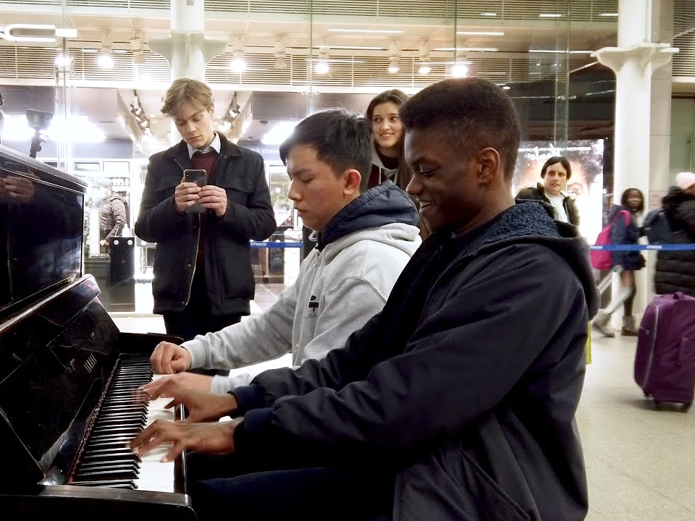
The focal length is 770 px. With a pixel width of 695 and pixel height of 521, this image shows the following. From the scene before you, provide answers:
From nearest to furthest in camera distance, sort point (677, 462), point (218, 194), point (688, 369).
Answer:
1. point (218, 194)
2. point (677, 462)
3. point (688, 369)

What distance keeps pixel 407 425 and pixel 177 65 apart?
21.7ft

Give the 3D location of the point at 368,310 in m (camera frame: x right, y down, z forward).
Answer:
(0.05, 0.11, 1.71)

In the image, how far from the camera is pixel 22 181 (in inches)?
61.9

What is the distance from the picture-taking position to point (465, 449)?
121 cm

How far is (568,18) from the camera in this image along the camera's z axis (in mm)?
7208

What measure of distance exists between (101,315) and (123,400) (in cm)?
53

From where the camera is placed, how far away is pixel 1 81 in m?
5.57

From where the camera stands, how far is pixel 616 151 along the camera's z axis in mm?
8252

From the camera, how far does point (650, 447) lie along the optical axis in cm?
394

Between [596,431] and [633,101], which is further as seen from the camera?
[633,101]

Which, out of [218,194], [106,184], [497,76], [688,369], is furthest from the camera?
[106,184]

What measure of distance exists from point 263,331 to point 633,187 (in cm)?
688

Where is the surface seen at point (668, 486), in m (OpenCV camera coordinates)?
(1.41, 0.99, 3.33)

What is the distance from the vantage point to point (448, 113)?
135 centimetres

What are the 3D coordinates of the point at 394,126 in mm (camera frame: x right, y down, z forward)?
(186, -531, 3056)

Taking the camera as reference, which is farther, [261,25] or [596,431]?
[261,25]

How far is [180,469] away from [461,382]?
0.50m

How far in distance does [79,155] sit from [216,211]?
10.7m

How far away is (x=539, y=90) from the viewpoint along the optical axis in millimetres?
7132

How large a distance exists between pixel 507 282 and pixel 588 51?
707cm

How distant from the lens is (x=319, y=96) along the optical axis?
6789 millimetres

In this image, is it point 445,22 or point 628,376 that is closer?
point 628,376
